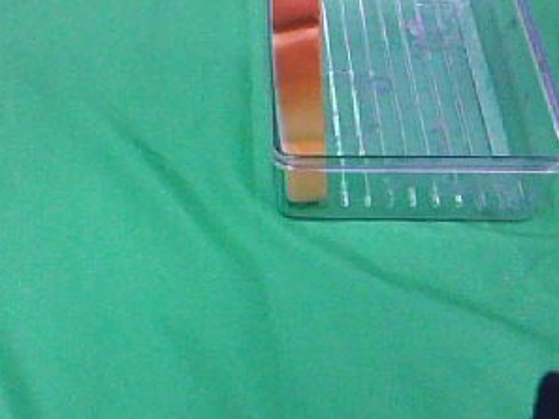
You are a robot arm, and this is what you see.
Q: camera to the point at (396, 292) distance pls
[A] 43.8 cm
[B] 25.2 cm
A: A
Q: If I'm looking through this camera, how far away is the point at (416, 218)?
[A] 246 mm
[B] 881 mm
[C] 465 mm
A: C
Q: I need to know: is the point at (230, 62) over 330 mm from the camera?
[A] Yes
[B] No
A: A
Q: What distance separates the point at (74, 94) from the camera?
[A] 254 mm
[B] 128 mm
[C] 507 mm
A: C
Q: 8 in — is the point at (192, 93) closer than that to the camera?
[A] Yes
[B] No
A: B
